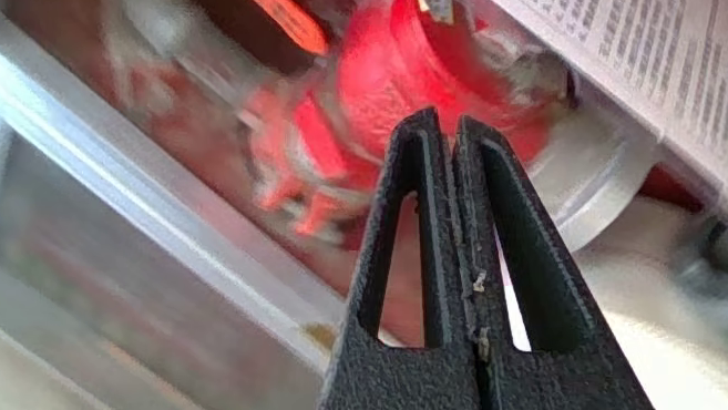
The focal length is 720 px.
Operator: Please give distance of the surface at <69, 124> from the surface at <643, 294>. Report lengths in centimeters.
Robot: 34.1
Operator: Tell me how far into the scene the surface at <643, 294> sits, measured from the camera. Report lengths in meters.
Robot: 0.397
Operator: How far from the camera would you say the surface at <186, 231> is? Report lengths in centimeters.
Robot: 45.1
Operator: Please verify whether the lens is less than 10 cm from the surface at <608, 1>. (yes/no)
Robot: No
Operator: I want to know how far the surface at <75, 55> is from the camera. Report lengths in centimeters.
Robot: 45.0
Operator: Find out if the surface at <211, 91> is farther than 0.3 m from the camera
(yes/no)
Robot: Yes
